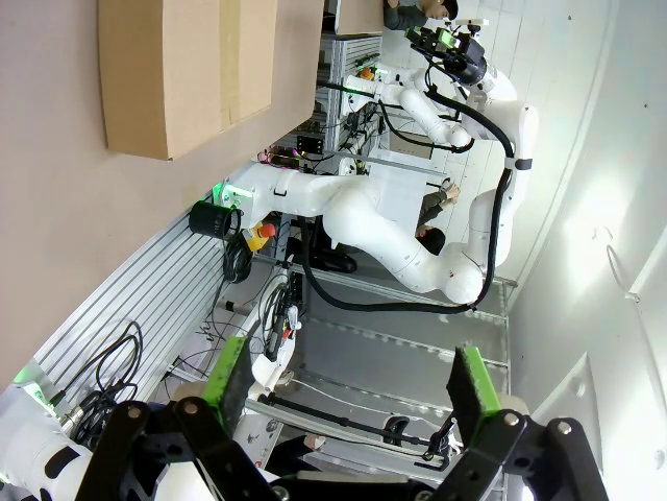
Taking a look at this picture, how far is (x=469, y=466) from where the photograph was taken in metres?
0.079

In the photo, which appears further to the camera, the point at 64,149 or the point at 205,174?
the point at 205,174

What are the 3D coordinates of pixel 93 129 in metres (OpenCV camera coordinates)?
(-0.295, -0.166, 0.360)

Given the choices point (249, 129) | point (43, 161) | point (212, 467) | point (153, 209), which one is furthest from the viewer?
point (249, 129)

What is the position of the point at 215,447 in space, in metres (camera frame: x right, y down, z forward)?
(-0.032, 0.044, 0.084)

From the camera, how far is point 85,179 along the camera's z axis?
0.366m

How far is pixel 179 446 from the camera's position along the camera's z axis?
0.094 metres

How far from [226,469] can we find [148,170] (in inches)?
20.08

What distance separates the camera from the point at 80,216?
369 mm

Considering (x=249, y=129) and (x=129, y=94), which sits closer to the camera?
(x=129, y=94)

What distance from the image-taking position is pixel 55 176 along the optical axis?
12.59 inches

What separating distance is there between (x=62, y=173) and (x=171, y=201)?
0.760ft

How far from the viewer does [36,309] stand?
1.042 ft

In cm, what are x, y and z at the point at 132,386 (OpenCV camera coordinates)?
(-42.6, 23.8, 66.5)

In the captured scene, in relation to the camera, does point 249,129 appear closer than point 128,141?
No

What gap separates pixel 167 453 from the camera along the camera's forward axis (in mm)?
93

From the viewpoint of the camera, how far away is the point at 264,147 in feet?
2.834

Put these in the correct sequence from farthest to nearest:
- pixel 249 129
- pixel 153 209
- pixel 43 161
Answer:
1. pixel 249 129
2. pixel 153 209
3. pixel 43 161

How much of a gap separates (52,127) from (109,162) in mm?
106

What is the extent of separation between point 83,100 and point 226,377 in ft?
1.336

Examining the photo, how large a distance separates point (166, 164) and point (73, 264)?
0.224 metres

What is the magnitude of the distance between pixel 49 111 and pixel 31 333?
240 millimetres

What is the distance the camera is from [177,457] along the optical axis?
95 mm
